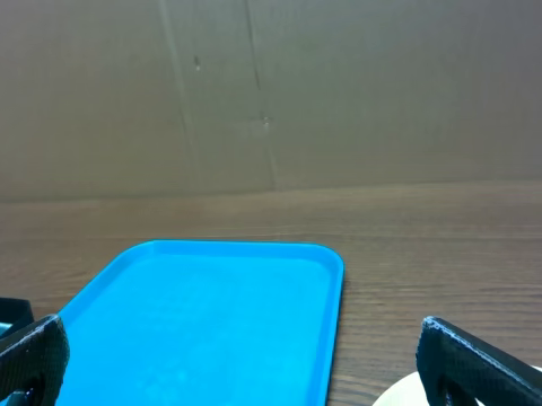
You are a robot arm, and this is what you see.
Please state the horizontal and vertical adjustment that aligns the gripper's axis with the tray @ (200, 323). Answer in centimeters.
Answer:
Move 4.2 centimeters to the left and 19.4 centimeters down.
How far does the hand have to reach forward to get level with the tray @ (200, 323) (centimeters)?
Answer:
21.3 centimeters.
